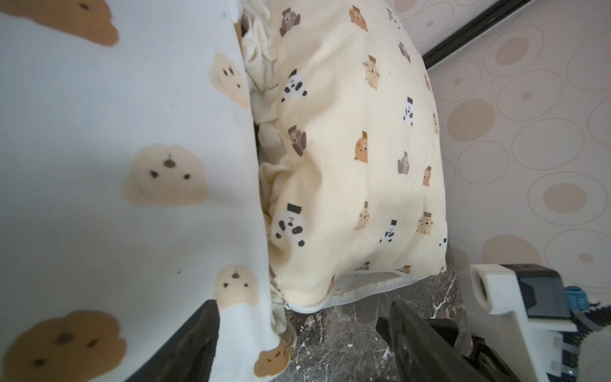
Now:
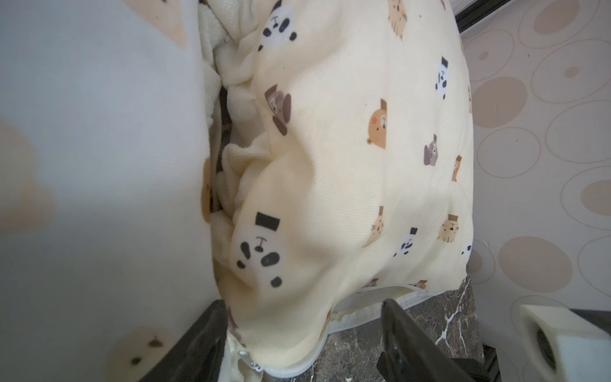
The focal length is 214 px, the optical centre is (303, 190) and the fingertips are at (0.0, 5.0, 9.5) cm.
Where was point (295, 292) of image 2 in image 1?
[312, 251]
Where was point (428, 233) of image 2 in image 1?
[408, 226]
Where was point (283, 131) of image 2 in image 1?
[300, 154]
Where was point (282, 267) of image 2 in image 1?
[304, 235]
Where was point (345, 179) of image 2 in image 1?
[341, 183]
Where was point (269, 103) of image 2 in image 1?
[291, 136]
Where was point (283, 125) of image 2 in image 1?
[300, 150]
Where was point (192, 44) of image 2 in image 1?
[250, 108]
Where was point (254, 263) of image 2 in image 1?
[288, 232]
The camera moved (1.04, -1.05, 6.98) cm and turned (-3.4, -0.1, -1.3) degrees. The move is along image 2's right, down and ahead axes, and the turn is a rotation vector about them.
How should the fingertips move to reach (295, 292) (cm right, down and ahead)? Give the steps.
Same point in image 1: (312, 251)
Lens distortion: small
With the camera's turn undone = (312, 251) rotated by (3.4, 0.1, 1.3) degrees = (311, 238)
Disparity in y = 238 − 292 = -54 px
Pixels from centre = 238 − 190 = 48 px
Depth = (focal length × move down − pixels from centre × move ahead) / disparity = (214 × (-1.05) − 48 × 6.98) / (-54) = (-224.7 − 335.04) / (-54) = -559.74 / (-54) = 10.4 cm
Right of the camera ≈ -0.4 cm
Down from the camera ≈ 4.7 cm
Offset = (right, down, depth) − fingertips = (-0.4, 4.7, 10.4) − (0.0, 5.0, 9.5) = (-0.4, -0.3, 0.9) cm
Between the fingers? maybe
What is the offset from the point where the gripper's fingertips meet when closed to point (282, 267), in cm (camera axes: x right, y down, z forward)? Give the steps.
Same point in image 1: (304, 235)
Lens distortion: small
With the camera's turn undone = (304, 235) rotated by (3.4, 0.1, 1.3) degrees = (303, 222)
Disparity in y = 222 − 267 = -45 px
Pixels from centre = 222 − 190 = 32 px
Depth = (focal length × move down − pixels from centre × move ahead) / disparity = (214 × (-1.05) − 32 × 6.98) / (-45) = (-224.7 − 223.36) / (-45) = -448.06 / (-45) = 10.0 cm
Right of the camera ≈ -1.0 cm
Down from the camera ≈ 3.4 cm
Offset = (right, down, depth) − fingertips = (-1.0, 3.4, 10.0) − (0.0, 5.0, 9.5) = (-1.0, -1.6, 0.5) cm
Between the fingers? maybe
